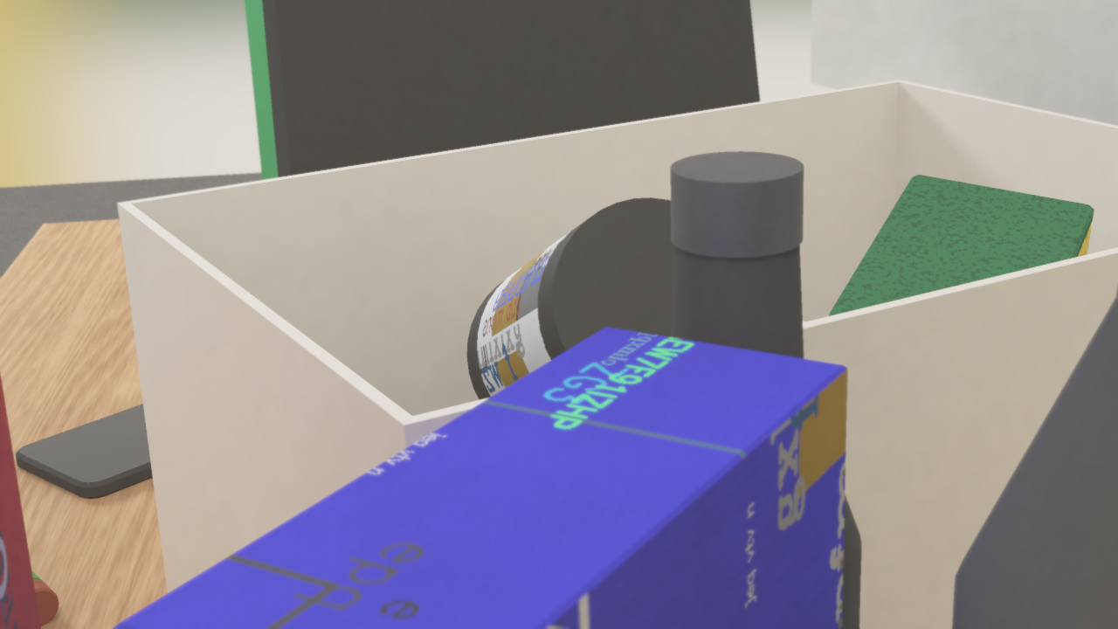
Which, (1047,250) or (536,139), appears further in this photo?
(536,139)

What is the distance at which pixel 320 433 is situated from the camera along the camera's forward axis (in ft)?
1.440

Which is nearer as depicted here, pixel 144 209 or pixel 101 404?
pixel 144 209

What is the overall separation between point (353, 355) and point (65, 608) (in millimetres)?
156

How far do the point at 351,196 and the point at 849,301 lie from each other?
0.684 feet

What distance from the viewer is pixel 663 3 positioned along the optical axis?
3.840 ft

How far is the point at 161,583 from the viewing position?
672mm

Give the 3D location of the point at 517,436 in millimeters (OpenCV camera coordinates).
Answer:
(-8, 22, 292)

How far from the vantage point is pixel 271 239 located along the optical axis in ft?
2.062

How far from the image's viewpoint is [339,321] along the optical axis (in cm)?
65.3

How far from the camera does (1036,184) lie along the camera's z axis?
70.1 centimetres

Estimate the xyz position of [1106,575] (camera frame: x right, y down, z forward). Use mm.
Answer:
(79, 38, 232)

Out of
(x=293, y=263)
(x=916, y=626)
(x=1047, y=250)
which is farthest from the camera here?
(x=293, y=263)

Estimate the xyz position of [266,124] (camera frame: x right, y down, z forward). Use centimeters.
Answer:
(-55.0, -35.8, 300.7)

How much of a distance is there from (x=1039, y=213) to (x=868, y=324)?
17.5cm

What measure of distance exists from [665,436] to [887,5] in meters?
5.572

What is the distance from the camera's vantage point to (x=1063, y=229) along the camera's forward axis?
0.583 metres

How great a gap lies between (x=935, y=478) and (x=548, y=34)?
732 mm

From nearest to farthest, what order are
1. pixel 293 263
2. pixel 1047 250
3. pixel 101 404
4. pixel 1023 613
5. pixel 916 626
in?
1. pixel 1023 613
2. pixel 916 626
3. pixel 1047 250
4. pixel 293 263
5. pixel 101 404

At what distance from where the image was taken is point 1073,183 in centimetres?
68.2

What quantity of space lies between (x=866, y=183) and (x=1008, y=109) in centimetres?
8.8

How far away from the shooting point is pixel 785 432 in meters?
0.297

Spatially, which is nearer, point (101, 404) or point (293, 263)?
point (293, 263)
